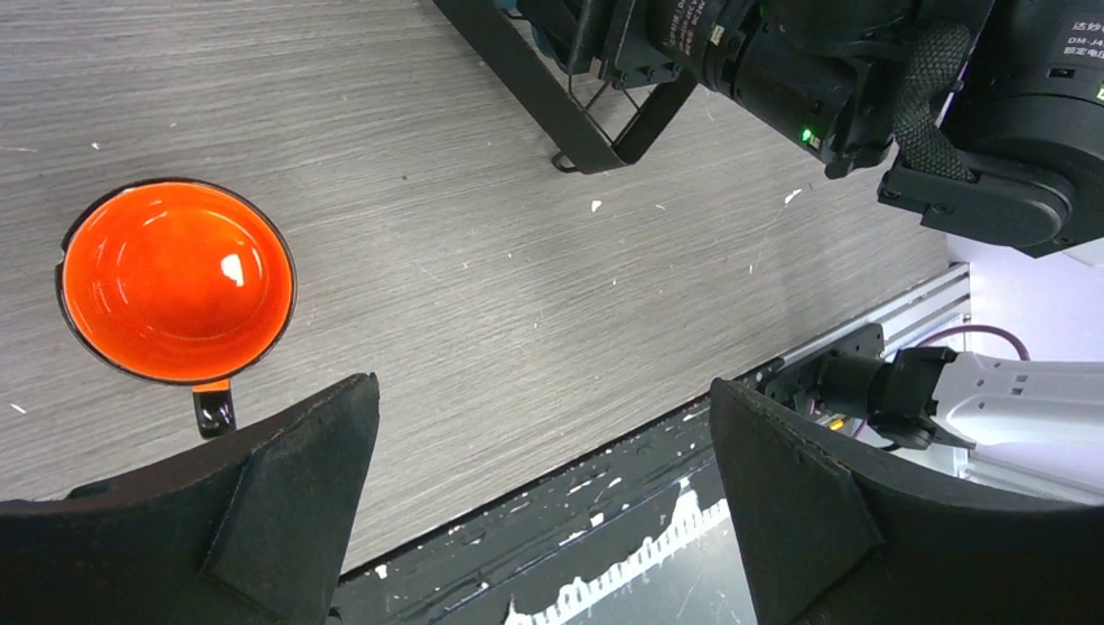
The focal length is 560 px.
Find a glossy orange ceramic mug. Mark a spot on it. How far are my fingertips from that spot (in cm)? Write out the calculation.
Where the fingertips would meet: pixel (542, 383), depth ≈ 14.9 cm
Glossy orange ceramic mug: pixel (177, 267), depth ≈ 30.4 cm
Forward = object depth - fingertip depth = 30.4 - 14.9 = 15.5 cm
Right of the fingertips ≈ -20.2 cm
Down from the fingertips ≈ -4.4 cm
Total distance = √(forward² + right² + down²) = √(15.5² + (-20.2)² + (-4.4)²) = 25.8 cm
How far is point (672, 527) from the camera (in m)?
0.516
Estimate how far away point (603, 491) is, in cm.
47.5
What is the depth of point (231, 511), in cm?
7.9
